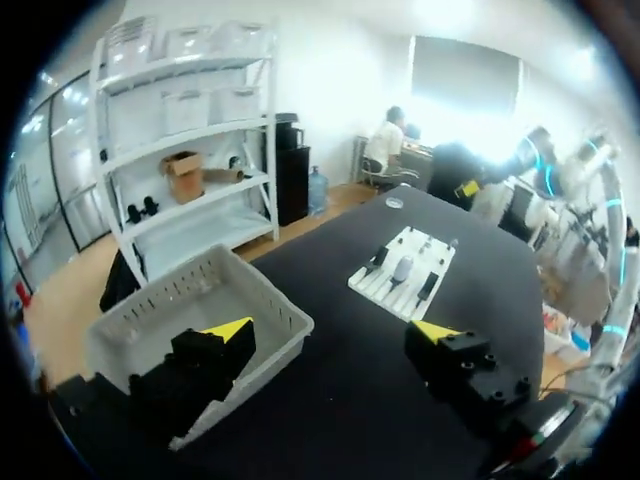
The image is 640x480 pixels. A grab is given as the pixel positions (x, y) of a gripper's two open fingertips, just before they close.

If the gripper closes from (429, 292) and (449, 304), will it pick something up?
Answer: No

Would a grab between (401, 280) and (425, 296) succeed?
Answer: No

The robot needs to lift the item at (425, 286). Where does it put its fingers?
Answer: [[414, 290], [432, 300]]

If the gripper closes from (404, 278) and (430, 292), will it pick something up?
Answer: No

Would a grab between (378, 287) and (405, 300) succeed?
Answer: No

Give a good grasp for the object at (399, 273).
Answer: [[390, 268], [409, 279]]

